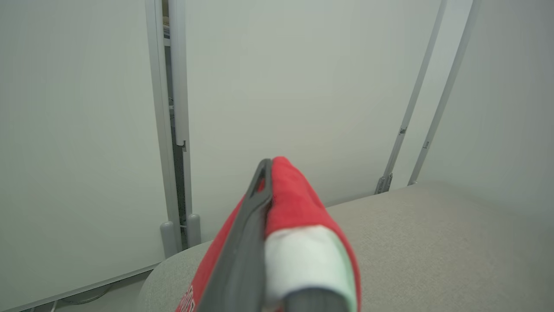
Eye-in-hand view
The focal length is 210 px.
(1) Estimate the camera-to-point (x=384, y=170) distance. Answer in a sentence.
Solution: The distance between the lens and point (x=384, y=170) is 125.4 centimetres.
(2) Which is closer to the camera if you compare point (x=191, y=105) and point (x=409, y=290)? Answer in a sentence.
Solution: Between point (x=191, y=105) and point (x=409, y=290), the one more in the foreground is point (x=409, y=290).
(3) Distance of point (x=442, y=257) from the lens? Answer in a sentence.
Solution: From the viewpoint of this photo, point (x=442, y=257) is 44.3 centimetres away.
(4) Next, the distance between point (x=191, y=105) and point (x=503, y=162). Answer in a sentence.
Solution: Going straight from point (x=191, y=105) to point (x=503, y=162) covers 108.0 centimetres.
